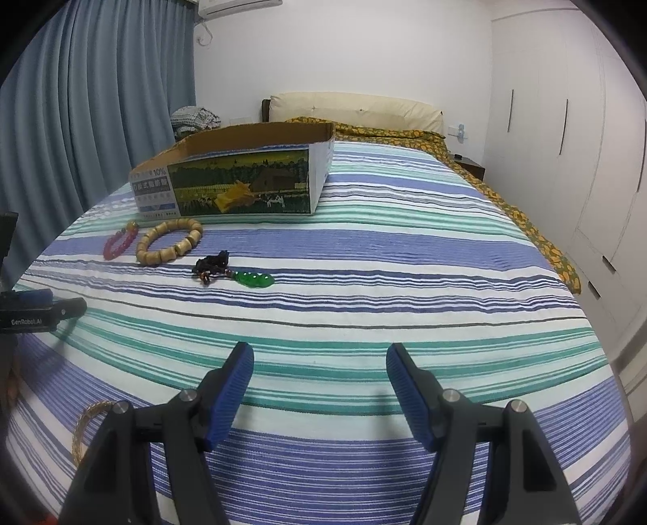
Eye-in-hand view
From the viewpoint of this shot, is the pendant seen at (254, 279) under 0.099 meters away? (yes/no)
No.
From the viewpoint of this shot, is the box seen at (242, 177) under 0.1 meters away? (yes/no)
No.
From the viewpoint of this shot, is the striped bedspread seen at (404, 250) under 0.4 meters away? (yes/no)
Yes.
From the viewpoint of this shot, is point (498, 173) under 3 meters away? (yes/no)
Yes.
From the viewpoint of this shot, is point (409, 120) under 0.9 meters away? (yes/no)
No.
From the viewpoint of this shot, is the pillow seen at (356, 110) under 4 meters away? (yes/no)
Yes.
